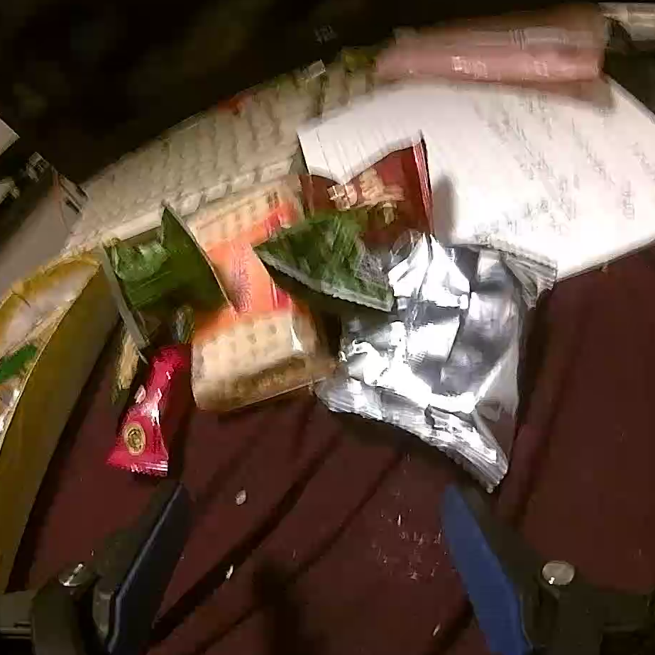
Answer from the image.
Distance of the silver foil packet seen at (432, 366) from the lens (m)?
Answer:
0.13 meters
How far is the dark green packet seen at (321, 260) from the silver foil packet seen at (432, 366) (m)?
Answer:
0.05 meters
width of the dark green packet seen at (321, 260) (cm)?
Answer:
3 centimeters
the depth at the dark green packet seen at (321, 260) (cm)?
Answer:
14 centimeters
